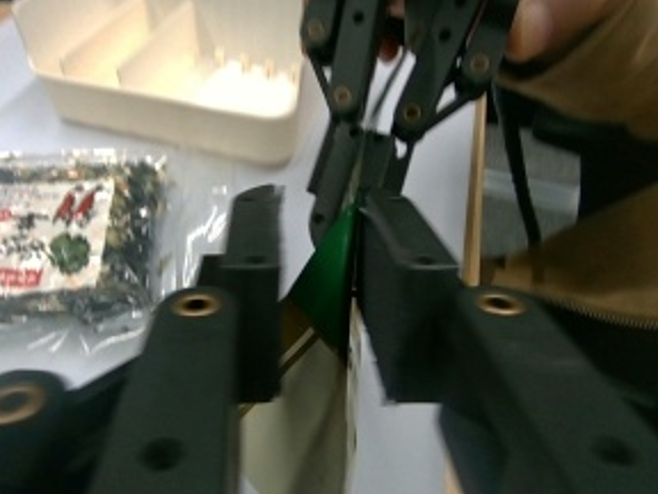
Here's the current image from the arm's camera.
> Camera-to-spot at (343,435) range? Round it.
0.11 metres
> Taking depth into account, what's the distance between the spot at (421,325) and the spot at (343,435)? Round it.
0.04 metres
> If I'm looking through this camera, how far away is the spot at (215,53)? Round it.
0.46 metres
> I'm wondering how far the spot at (389,170) is from the spot at (259,44). Round it.
0.34 metres
> How far is the spot at (389,170) from where the picture was taken? Round it.
0.16 metres
